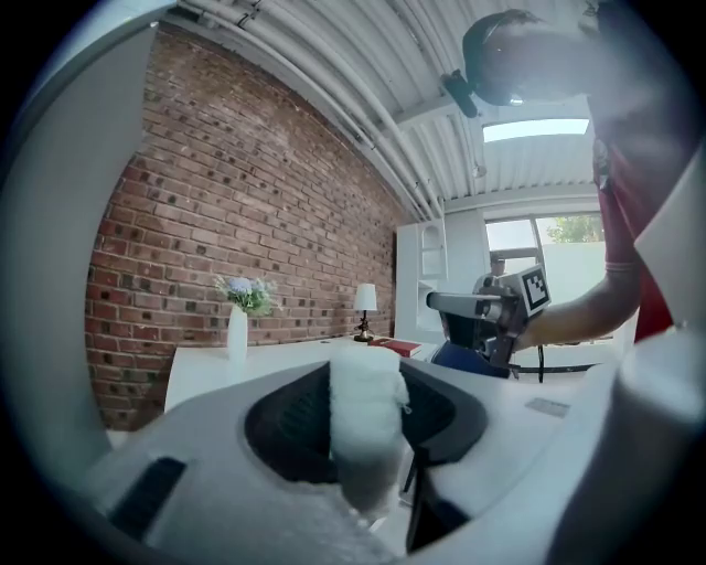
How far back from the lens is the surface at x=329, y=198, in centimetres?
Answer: 112.4 centimetres.
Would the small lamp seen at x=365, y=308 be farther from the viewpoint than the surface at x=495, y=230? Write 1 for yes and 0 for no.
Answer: 0
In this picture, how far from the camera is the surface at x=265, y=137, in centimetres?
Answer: 71.6 centimetres.
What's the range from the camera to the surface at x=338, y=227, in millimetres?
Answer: 1188 millimetres.
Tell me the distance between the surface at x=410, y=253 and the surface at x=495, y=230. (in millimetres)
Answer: 2060 millimetres.
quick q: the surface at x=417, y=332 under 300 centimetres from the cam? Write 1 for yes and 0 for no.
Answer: 1
